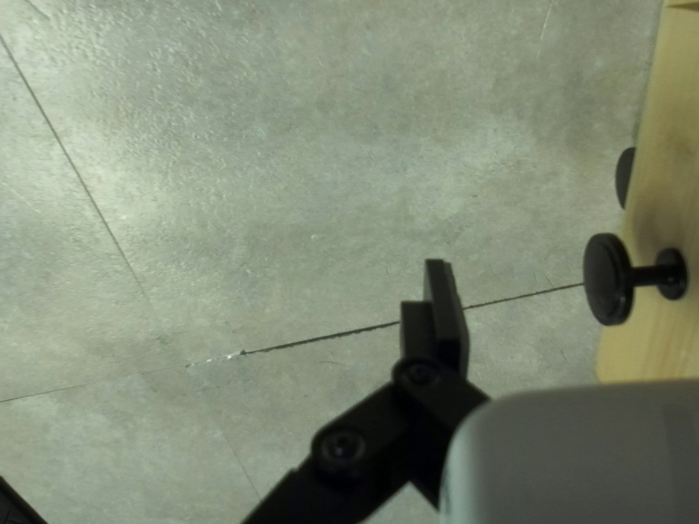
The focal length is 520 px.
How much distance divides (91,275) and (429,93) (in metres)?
0.216

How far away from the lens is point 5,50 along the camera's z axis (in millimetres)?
245

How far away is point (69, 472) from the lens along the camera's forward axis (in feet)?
1.306

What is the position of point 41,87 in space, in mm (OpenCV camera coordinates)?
(-144, -82, 254)

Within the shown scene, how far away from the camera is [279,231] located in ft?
0.964

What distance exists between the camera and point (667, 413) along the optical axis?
2.86 inches

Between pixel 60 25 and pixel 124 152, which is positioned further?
pixel 124 152

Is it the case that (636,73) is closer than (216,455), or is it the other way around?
(636,73)

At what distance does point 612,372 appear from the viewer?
0.211 m

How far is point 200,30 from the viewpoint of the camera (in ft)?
0.787

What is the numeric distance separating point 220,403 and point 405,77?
0.247 meters

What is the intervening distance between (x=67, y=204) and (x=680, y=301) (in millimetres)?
289

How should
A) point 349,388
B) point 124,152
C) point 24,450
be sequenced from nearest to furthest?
point 124,152
point 349,388
point 24,450

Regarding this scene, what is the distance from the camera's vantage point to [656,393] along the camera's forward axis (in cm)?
7.6

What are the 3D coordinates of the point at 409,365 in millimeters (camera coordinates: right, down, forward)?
(13, 22, 107)

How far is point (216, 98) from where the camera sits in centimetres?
25.6

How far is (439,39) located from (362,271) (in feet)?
0.438

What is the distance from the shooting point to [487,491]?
6.7 centimetres

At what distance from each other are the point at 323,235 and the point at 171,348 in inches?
5.04

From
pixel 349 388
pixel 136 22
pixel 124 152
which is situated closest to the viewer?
pixel 136 22

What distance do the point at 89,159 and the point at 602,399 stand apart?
0.269 metres

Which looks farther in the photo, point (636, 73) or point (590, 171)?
point (590, 171)

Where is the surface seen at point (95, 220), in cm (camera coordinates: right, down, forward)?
(-13.7, -2.3, 29.0)
